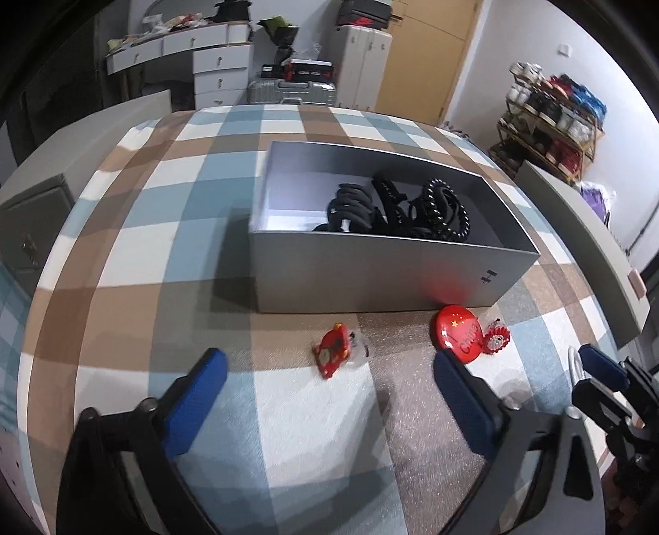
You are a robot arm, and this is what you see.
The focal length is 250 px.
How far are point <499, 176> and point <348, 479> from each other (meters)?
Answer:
Roughly 0.52 m.
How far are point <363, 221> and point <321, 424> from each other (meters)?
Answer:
Roughly 0.12 m.
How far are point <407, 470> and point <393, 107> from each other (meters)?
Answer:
Roughly 2.44 m.
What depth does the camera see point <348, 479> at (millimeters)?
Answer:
Roughly 98 mm.
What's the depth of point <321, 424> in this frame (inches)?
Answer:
Roughly 4 in.
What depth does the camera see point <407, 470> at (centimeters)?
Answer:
Roughly 10 cm.
